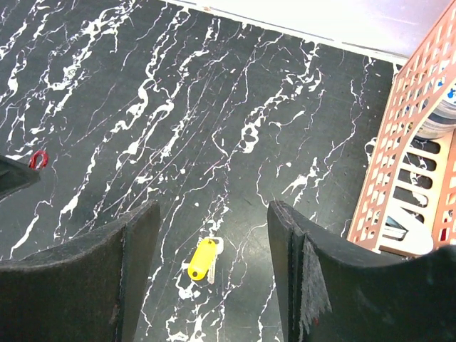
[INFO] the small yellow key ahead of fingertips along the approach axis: 5.3 cm.
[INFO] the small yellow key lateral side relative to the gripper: Left.
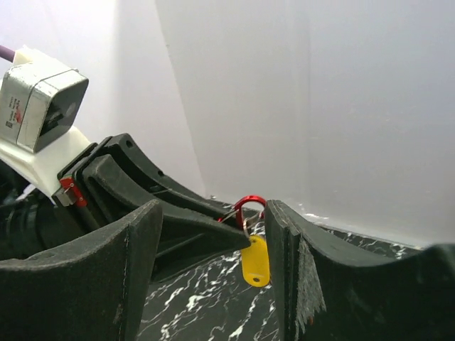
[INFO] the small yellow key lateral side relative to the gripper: Right.
